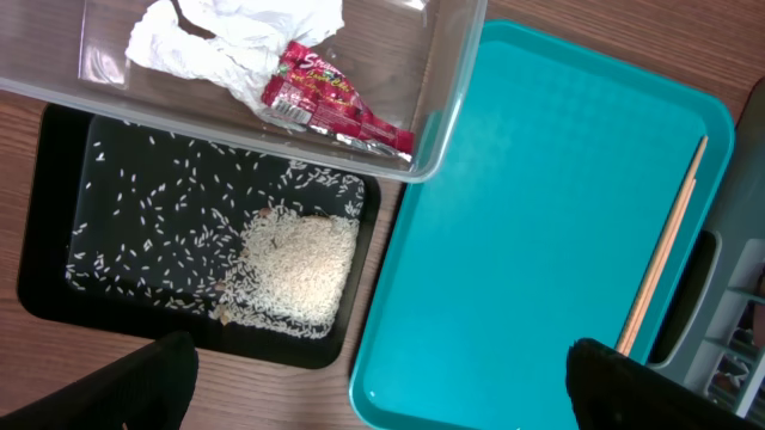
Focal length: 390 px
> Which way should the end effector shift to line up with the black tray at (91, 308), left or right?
left
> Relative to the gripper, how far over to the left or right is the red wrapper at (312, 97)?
left 6.0 centimeters
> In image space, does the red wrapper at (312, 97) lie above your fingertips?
yes
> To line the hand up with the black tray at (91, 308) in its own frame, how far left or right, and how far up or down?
left 26.7 centimeters, then down 15.8 centimeters
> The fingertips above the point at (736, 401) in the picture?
yes
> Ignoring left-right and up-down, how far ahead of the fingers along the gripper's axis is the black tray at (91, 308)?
20.7 centimeters
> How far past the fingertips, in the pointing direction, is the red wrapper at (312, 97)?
26.4 centimeters
